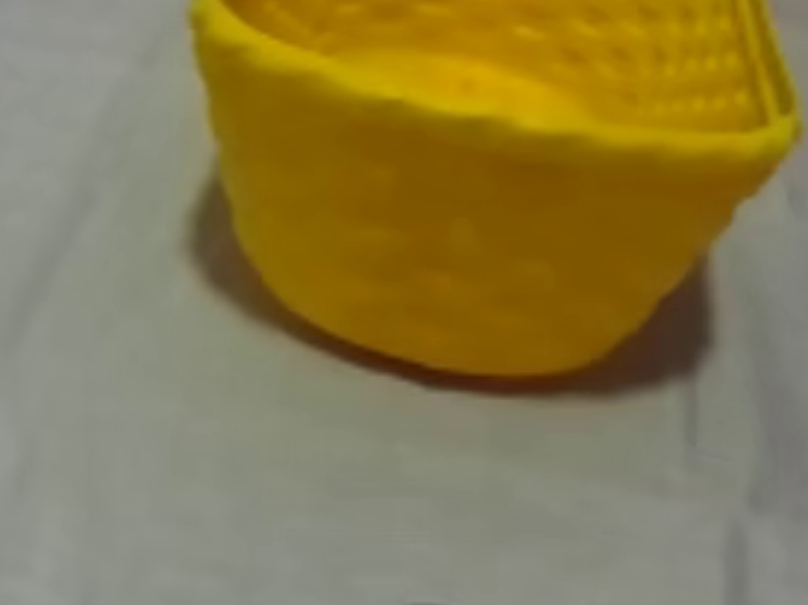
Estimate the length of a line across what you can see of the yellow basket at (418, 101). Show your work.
Real size ~ 16.6 cm
Edge pixels: (215, 132), (797, 132)
Size in pixels = 797 - 215 = 582 px
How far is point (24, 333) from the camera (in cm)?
34.6
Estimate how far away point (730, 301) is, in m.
0.422
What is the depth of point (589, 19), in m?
0.463
